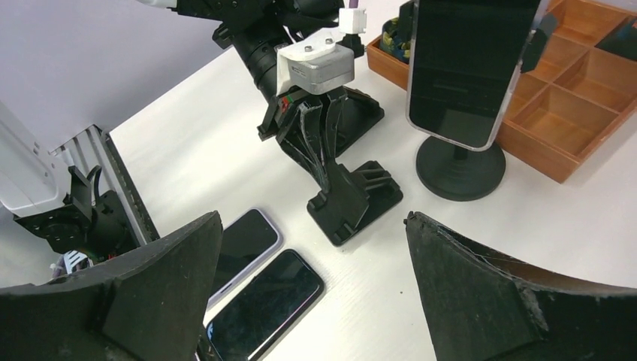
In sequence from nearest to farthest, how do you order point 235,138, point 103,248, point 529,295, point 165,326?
point 529,295 < point 165,326 < point 103,248 < point 235,138

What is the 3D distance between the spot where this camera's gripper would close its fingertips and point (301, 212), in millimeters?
316

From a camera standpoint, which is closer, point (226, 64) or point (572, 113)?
point (572, 113)

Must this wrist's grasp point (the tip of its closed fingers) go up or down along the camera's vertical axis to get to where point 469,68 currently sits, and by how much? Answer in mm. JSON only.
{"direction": "up", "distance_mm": 95}

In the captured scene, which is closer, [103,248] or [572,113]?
[572,113]

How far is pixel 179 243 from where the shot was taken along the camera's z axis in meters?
0.103

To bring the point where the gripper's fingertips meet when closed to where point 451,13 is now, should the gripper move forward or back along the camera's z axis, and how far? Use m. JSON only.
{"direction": "forward", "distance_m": 0.056}

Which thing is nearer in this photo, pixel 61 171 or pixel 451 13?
pixel 451 13

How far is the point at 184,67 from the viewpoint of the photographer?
731mm

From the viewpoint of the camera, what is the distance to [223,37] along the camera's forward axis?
338 millimetres

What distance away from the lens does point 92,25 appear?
1.906ft

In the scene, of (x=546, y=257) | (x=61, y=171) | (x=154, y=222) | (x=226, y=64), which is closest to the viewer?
(x=546, y=257)

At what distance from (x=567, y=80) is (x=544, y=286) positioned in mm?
510

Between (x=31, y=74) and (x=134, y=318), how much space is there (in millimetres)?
713

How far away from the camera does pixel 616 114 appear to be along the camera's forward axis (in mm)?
379

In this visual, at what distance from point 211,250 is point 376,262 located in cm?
30.3

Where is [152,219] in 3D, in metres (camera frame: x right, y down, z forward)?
(-0.265, 0.061, 0.519)

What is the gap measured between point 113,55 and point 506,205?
0.729m

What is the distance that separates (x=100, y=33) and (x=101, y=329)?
70.6 cm

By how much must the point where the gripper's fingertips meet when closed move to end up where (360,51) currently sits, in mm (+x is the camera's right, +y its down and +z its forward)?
(36, -120, 107)

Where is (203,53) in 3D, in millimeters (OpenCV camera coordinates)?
(-259, -291, 737)

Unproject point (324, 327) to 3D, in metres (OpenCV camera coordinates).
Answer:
(0.008, 0.170, 0.379)

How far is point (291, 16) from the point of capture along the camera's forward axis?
0.317 m

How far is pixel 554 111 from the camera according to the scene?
44.0 centimetres

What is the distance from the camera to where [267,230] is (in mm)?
449

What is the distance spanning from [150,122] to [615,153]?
2.456 feet

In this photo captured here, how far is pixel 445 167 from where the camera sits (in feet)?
1.407
